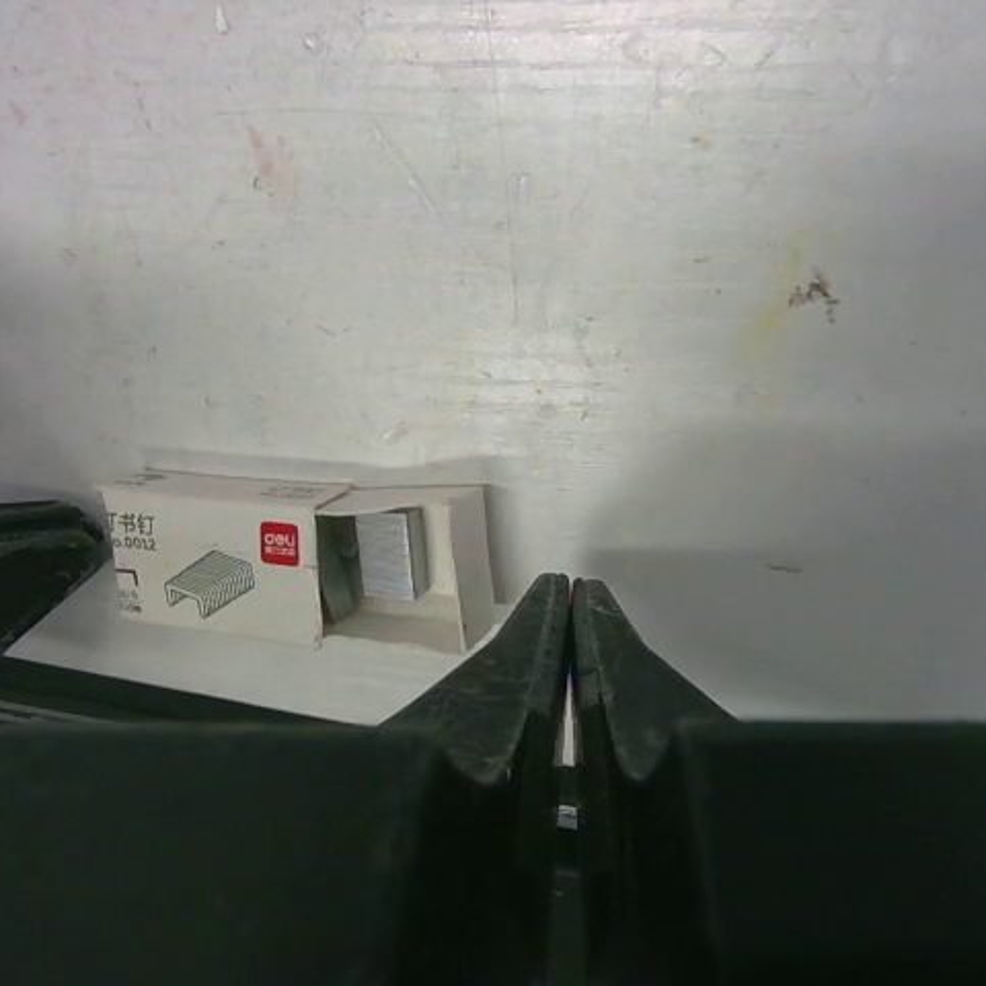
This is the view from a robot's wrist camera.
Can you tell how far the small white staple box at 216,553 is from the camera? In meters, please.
Close to 0.160 meters.
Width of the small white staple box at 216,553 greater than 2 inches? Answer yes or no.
No
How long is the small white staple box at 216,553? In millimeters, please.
About 79 millimeters, I think.
